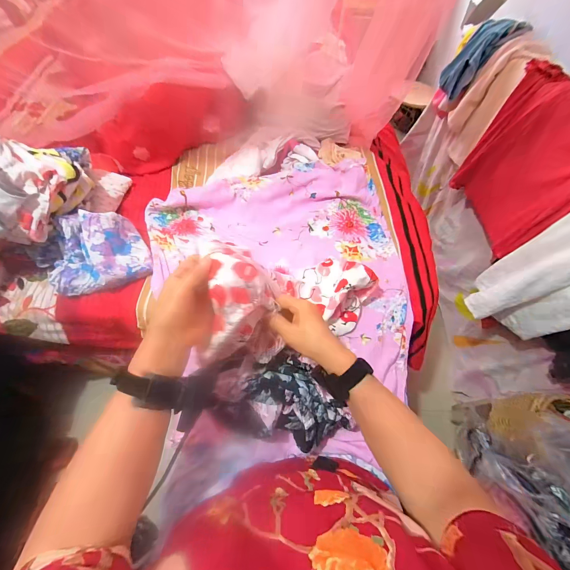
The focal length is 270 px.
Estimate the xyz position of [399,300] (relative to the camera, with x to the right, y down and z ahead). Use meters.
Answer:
(0.244, 0.034, 0.580)

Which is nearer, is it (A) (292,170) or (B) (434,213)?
(A) (292,170)

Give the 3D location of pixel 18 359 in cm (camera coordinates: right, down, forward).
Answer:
(-54.4, 15.3, 55.4)

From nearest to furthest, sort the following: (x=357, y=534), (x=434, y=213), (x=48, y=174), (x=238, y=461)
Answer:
1. (x=357, y=534)
2. (x=238, y=461)
3. (x=48, y=174)
4. (x=434, y=213)

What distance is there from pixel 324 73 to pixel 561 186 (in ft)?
2.268

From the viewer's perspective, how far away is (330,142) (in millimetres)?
775

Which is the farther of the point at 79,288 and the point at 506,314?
the point at 506,314

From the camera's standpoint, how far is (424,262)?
632 mm

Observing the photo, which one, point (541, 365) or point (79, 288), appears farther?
point (541, 365)

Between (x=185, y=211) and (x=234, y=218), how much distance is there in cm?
13.0

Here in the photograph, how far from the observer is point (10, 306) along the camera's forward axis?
0.551 m

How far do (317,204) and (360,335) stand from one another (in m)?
0.342

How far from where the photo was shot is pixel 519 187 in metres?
0.718

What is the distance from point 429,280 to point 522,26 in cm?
83.4

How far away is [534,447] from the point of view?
53.4 cm

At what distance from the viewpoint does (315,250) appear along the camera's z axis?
64.3 cm

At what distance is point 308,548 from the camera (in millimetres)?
254

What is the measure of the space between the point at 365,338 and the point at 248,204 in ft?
1.394

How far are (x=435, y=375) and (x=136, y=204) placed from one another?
1.174 metres

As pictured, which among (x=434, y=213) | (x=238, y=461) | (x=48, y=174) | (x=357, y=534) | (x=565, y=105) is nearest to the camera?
(x=357, y=534)

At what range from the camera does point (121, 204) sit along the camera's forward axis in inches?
27.14

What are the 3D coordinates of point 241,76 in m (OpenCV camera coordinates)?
(-0.118, -0.565, 0.734)

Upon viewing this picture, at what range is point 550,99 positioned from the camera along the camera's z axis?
0.662 meters
